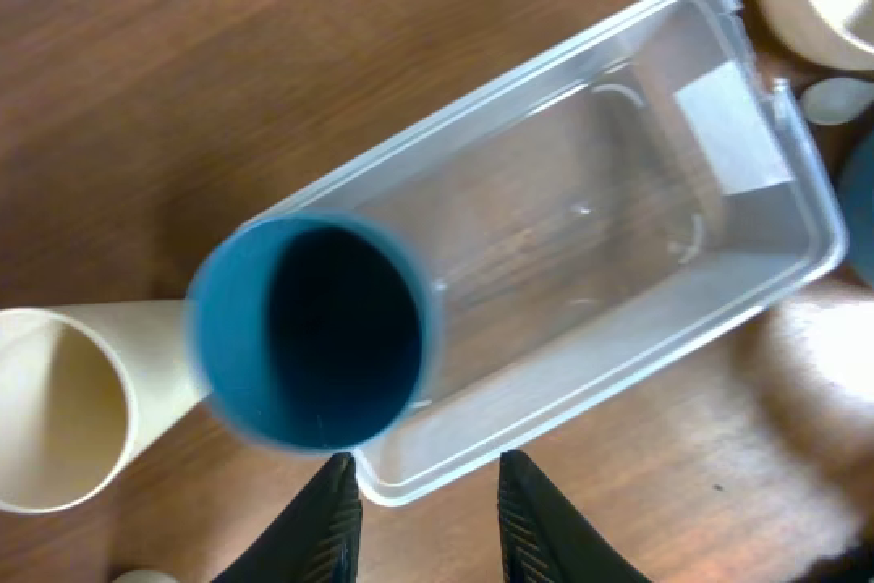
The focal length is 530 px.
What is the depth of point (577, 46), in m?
0.285
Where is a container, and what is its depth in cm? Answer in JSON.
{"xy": [602, 196], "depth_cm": 39.3}
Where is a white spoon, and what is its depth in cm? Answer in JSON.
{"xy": [837, 99], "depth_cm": 38.7}
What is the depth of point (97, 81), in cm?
37.8
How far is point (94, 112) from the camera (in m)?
0.380
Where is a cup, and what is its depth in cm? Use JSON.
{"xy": [55, 382], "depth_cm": 29.8}
